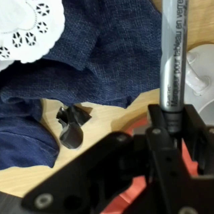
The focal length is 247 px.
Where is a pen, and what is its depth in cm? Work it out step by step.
Location: (174, 49)
Edges: (161, 53), (186, 54)
Size in the image = sqrt((186 - 161)**2 + (54 - 53)**2) = 25 px
True size ~ 1.4 cm
Distance from the camera = focal length * true size / size in the image = 247 * 1.4 / 25 = 13.8 cm
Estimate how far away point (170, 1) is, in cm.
13.9
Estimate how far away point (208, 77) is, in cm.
30.0
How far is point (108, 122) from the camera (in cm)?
45.4
